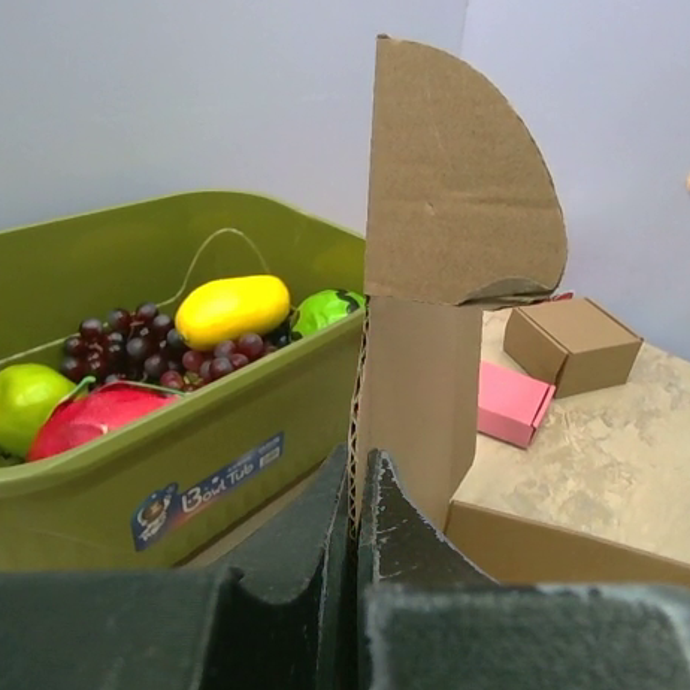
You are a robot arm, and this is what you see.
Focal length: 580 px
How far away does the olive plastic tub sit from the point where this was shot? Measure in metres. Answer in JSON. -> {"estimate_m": 0.327}
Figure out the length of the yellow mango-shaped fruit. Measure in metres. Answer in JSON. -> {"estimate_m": 0.106}
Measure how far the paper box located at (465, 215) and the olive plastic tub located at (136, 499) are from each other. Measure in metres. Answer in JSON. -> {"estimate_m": 0.282}
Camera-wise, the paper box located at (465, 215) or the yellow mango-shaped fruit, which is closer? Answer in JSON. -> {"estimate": "paper box"}
